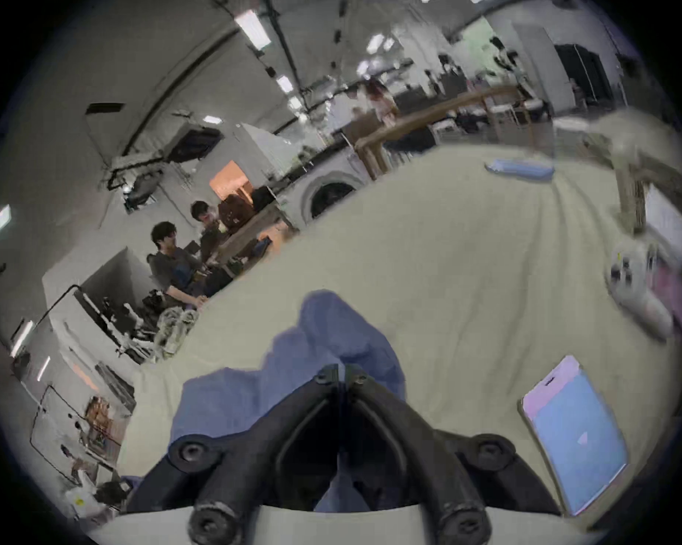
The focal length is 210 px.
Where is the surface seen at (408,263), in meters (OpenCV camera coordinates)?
(0.116, -0.015, 0.346)

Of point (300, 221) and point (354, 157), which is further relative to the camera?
point (300, 221)

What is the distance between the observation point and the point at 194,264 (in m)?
1.634

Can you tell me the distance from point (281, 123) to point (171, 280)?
24.681 feet

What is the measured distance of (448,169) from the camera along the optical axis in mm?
554

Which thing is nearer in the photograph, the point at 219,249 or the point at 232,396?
the point at 232,396

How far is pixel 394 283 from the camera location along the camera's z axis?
0.330 metres

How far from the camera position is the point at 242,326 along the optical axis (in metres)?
0.539

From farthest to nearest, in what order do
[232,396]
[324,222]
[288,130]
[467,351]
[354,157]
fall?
[288,130] > [354,157] > [324,222] > [232,396] > [467,351]

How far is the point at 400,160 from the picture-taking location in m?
1.999

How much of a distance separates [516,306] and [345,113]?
8.624 m

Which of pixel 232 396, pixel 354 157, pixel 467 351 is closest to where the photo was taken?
pixel 467 351

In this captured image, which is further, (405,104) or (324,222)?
(405,104)

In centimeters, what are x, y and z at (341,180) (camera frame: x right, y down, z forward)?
(0.5, -58.0, 124.5)

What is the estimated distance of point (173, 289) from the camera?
4.426 feet

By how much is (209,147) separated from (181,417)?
6.706m

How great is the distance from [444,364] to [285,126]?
8643 millimetres

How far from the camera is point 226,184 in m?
5.355

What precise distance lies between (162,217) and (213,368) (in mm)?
6385

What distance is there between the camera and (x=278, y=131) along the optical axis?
6444 millimetres

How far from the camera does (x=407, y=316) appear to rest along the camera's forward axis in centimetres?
26.8

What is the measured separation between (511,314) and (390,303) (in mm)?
170

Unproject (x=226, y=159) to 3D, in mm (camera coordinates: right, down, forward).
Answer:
(-3327, -3307, 4991)
